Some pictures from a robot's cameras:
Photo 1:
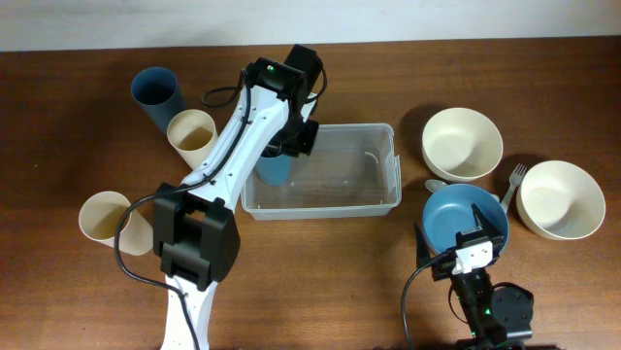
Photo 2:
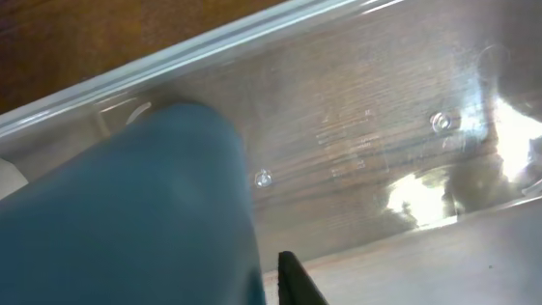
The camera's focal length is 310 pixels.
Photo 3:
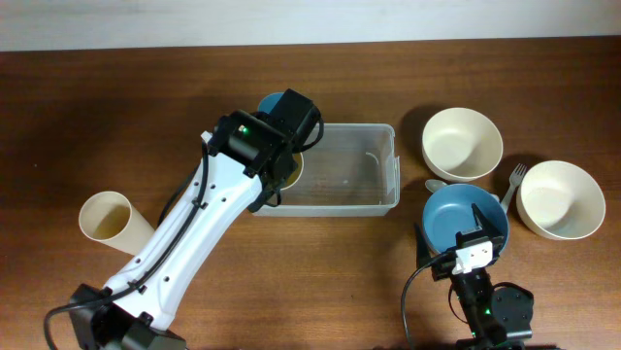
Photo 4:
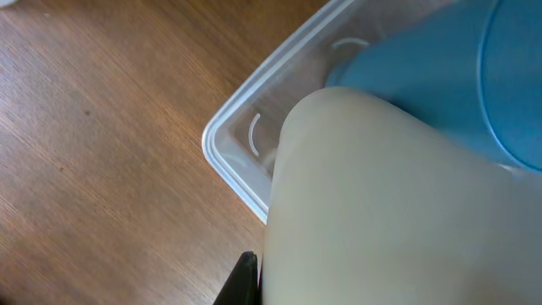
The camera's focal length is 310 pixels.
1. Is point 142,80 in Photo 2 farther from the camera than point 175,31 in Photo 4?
No.
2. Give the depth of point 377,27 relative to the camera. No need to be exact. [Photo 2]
18 cm.
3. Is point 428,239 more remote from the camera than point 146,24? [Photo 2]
Yes.
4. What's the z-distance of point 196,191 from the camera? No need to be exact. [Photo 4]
30 cm.
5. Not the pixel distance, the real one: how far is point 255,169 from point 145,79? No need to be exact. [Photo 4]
13 cm.
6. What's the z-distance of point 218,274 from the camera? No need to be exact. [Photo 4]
31 cm.
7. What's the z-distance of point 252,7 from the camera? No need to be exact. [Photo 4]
28 cm.
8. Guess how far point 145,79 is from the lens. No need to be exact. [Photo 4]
28 cm.
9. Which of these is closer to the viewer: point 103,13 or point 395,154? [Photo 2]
Point 103,13.
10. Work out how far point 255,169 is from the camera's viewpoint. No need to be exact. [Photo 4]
30 cm.
